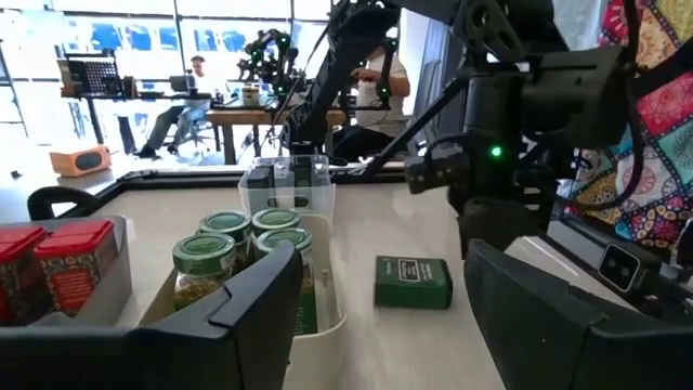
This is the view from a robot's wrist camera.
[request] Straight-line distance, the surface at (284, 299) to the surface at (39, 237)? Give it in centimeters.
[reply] 37.7
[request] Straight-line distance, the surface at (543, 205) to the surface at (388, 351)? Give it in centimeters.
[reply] 19.1
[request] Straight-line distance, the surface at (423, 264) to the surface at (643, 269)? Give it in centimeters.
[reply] 27.4
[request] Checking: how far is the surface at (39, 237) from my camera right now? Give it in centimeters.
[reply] 33.3
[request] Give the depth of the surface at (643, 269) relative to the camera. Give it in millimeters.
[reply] 429
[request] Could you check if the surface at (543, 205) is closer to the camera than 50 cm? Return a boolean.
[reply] True
